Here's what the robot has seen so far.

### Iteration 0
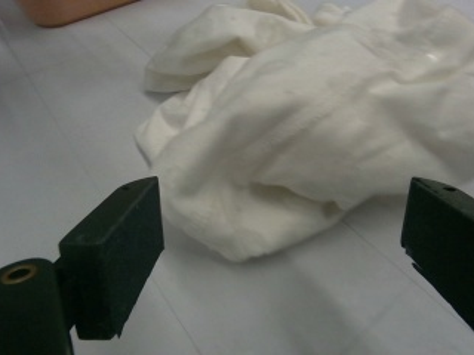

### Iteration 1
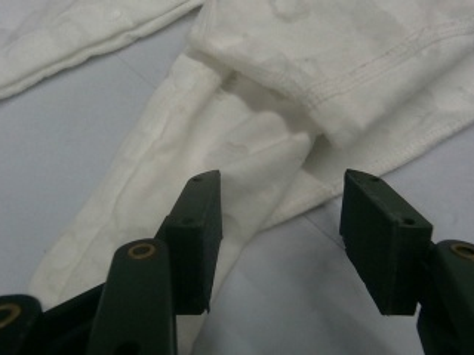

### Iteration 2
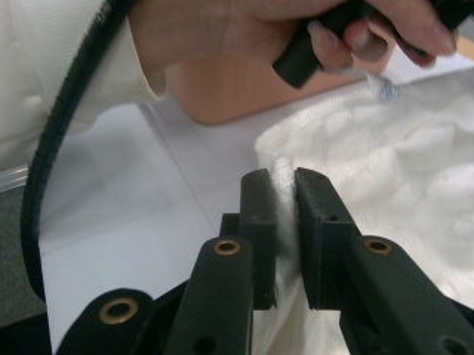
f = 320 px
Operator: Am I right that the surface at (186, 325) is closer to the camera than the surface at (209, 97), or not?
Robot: Yes
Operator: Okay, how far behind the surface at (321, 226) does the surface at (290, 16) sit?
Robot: My estimate is 97 millimeters.
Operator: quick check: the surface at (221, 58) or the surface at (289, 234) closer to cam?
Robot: The surface at (289, 234), it seems.
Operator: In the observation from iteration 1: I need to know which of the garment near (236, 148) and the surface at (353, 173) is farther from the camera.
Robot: That would be the garment near (236, 148).
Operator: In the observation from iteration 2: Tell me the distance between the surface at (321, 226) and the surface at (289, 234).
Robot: Estimated: 18 millimeters.
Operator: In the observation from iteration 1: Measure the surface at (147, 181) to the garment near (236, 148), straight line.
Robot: Best guess: 31 millimeters.
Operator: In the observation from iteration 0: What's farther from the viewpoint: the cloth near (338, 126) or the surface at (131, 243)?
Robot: I think the cloth near (338, 126).
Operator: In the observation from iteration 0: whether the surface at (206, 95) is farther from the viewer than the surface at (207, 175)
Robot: Yes
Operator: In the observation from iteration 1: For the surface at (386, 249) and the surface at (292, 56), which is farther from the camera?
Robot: The surface at (292, 56) is the farther one.
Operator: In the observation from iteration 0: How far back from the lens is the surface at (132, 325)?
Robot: Maybe 143 millimeters.
